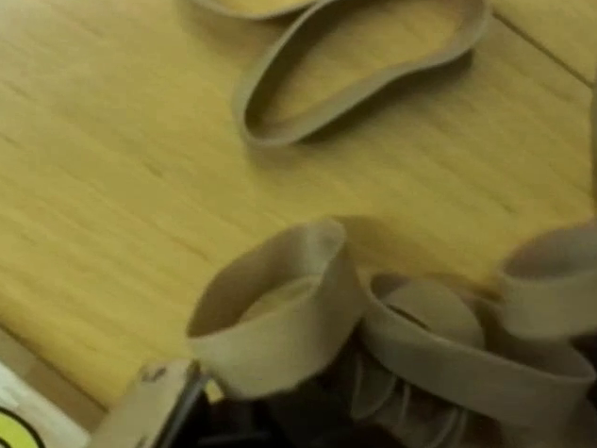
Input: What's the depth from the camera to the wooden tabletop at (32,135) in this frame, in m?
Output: 0.146 m
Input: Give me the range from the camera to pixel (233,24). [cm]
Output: 14.3 cm
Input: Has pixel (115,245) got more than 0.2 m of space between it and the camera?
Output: no
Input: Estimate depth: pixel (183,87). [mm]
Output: 146 mm
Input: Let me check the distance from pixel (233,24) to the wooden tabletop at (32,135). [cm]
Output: 4.6 cm
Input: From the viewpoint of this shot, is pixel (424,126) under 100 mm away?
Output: no
